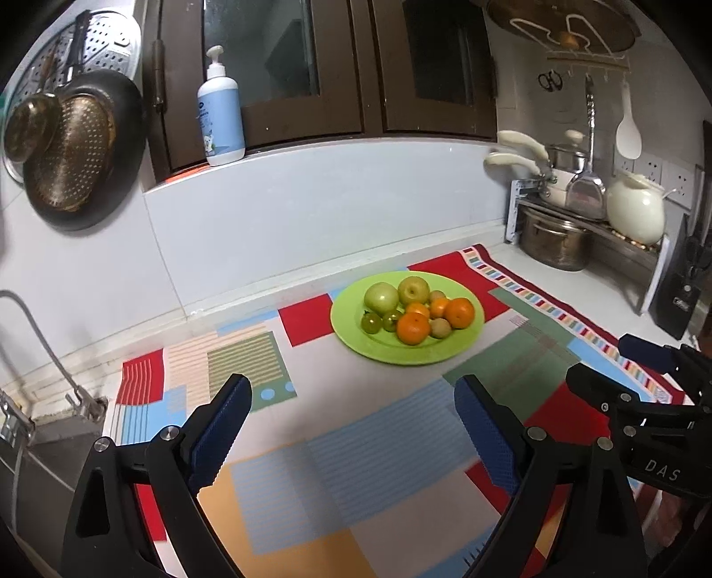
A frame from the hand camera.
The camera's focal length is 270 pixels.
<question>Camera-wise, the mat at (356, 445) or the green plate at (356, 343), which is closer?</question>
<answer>When the mat at (356, 445) and the green plate at (356, 343) are compared by distance to the camera, the closer is the mat.</answer>
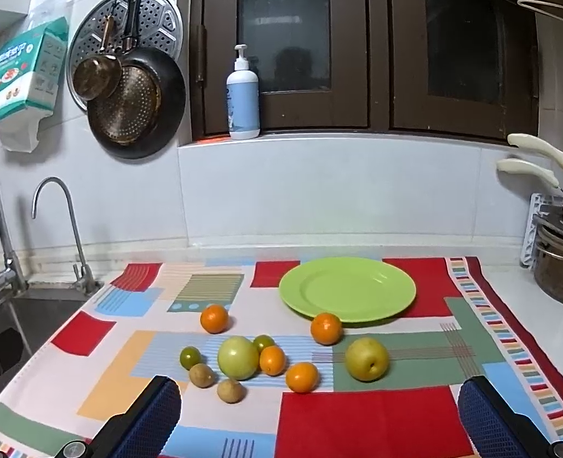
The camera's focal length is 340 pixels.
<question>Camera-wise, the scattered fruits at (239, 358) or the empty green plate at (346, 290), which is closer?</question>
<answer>When the scattered fruits at (239, 358) and the empty green plate at (346, 290) are compared by distance to the camera, the closer is the scattered fruits.</answer>
